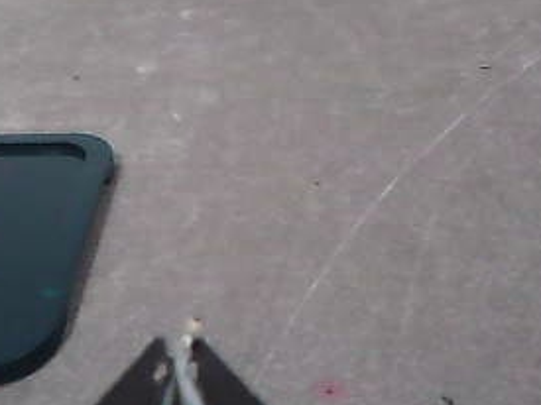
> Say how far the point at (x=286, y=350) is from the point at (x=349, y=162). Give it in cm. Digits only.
13.0
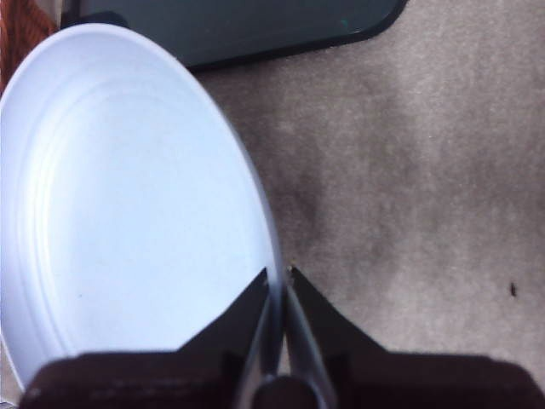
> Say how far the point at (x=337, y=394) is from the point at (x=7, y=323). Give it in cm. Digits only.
21.9
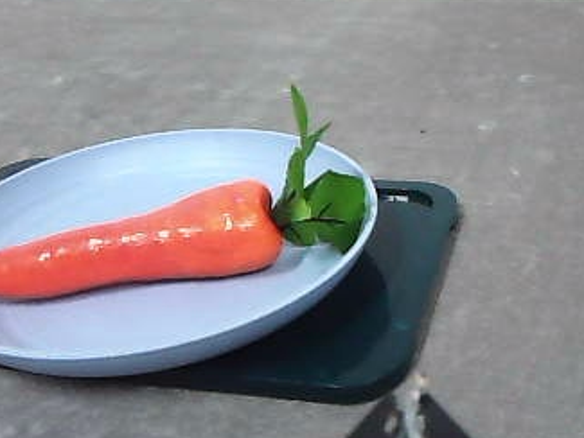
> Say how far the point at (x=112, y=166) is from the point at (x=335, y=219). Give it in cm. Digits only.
14.5
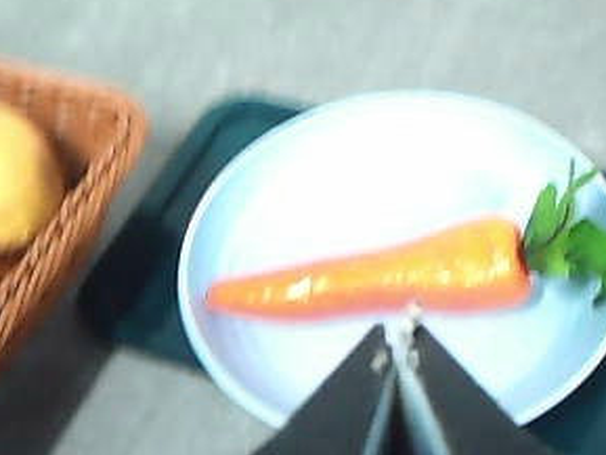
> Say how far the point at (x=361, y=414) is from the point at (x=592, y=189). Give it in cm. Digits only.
33.7
